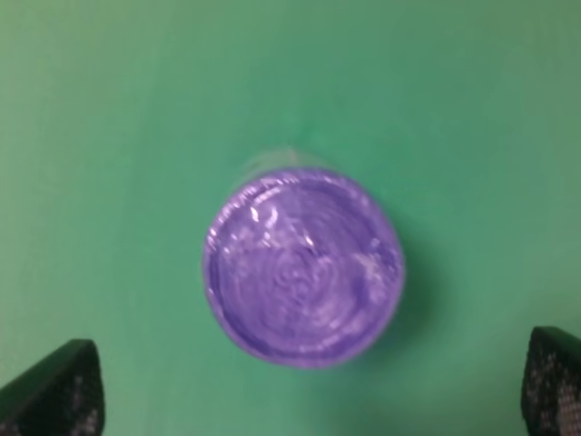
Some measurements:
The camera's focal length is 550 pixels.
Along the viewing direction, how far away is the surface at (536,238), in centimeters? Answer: Looks like 30.9 centimeters.
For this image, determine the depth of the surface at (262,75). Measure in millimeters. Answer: Close to 288 millimeters.
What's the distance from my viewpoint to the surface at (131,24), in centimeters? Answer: The surface at (131,24) sits about 28.1 centimeters away.
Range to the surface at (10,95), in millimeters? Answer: Estimated at 280 millimeters.
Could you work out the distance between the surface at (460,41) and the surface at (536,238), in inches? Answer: It comes to 4.5 inches.
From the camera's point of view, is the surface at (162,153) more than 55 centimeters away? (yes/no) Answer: no
